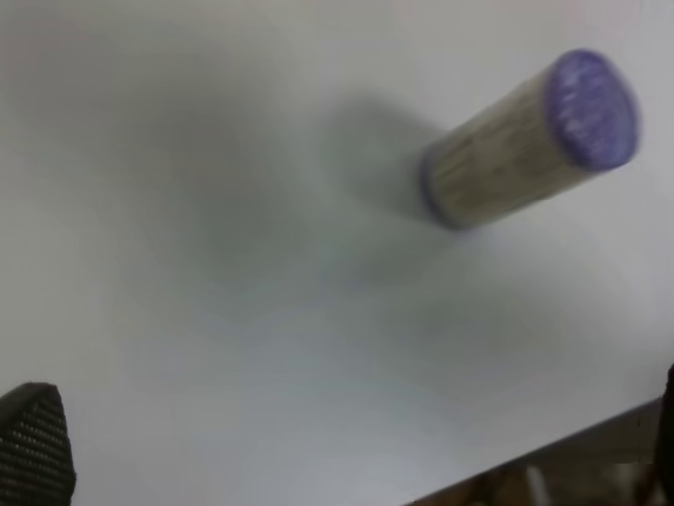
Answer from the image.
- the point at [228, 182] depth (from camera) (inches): 15.3
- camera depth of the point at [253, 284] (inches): 14.9
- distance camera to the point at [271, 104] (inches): 16.4
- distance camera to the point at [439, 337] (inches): 16.9
